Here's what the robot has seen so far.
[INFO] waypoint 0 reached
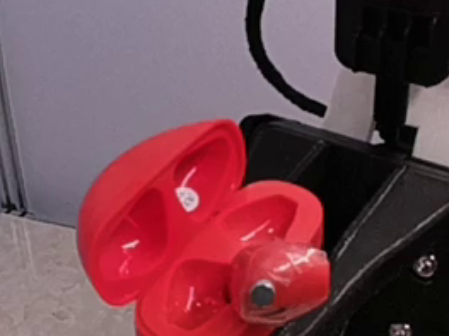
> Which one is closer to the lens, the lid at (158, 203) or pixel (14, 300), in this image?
the lid at (158, 203)
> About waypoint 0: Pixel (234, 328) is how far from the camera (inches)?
roughly 4.1 inches
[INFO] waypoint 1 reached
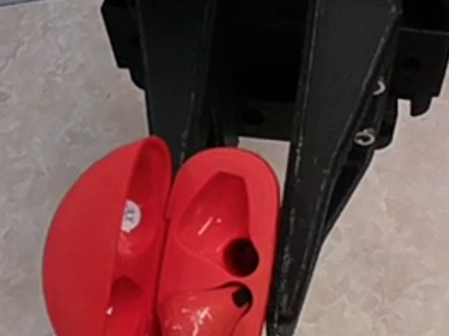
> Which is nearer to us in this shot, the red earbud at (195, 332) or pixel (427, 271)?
the red earbud at (195, 332)
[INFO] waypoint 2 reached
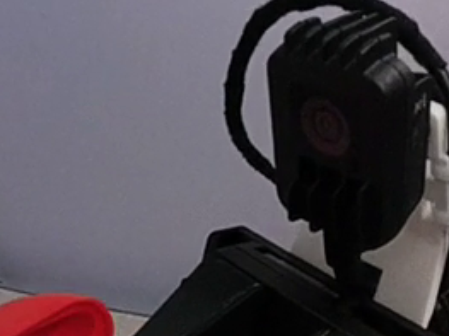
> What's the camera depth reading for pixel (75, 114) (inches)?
roughly 30.4 inches
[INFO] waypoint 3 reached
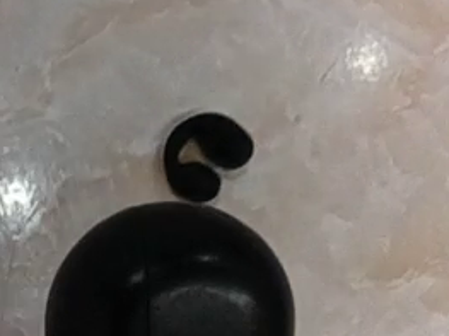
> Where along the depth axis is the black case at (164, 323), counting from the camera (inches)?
roughly 3.3 inches
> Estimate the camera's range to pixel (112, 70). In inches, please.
roughly 7.1 inches
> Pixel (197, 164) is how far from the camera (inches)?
roughly 6.8 inches
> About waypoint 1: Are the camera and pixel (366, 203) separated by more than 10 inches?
yes
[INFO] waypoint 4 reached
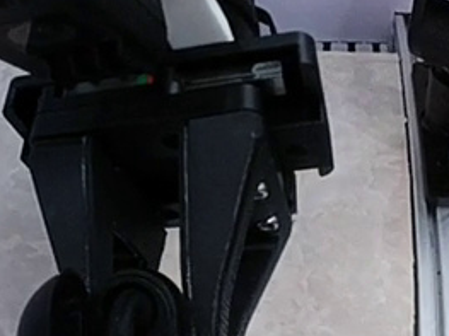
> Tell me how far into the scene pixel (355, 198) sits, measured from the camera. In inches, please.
roughly 19.9 inches
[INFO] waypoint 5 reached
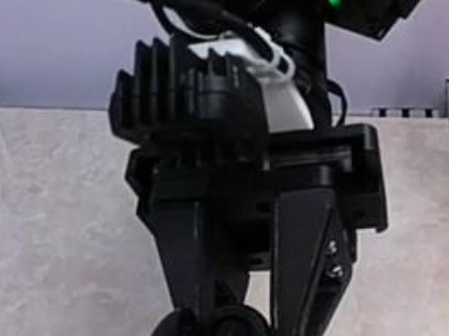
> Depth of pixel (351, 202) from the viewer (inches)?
roughly 9.0 inches
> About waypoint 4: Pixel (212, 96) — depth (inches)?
roughly 6.5 inches
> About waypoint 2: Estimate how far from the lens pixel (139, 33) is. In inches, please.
roughly 28.0 inches
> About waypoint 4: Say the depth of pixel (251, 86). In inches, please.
roughly 6.5 inches
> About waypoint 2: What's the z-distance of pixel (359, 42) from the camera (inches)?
roughly 5.0 inches
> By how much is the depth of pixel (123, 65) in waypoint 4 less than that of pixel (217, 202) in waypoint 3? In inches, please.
1.0 inches
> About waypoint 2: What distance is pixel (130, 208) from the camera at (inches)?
roughly 31.2 inches
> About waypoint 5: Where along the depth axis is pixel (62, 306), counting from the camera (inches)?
roughly 21.0 inches
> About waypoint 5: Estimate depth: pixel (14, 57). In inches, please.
roughly 35.6 inches
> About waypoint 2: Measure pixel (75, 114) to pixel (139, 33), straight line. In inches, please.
roughly 5.7 inches
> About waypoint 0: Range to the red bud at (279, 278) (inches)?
roughly 3.6 inches
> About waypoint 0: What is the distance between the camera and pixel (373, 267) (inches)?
roughly 5.2 inches
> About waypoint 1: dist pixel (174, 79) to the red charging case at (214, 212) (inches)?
roughly 1.4 inches
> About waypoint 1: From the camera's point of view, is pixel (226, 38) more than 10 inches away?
no
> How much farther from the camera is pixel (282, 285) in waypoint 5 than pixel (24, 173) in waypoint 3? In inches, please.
1.4 inches
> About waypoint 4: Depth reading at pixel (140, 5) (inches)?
roughly 5.0 inches
